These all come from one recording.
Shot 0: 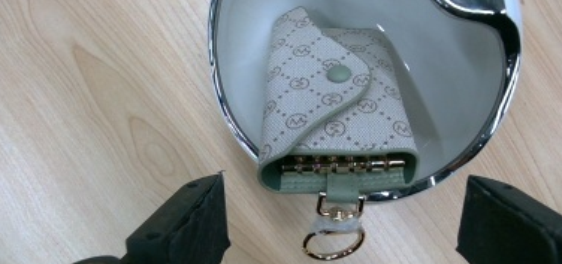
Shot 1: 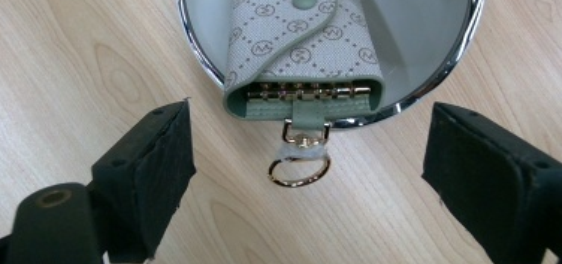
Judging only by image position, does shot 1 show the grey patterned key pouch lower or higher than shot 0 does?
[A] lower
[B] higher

B

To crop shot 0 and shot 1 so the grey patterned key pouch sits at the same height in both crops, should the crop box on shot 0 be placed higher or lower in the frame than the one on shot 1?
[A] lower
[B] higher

A

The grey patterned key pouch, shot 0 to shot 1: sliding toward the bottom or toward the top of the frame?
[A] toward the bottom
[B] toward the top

B

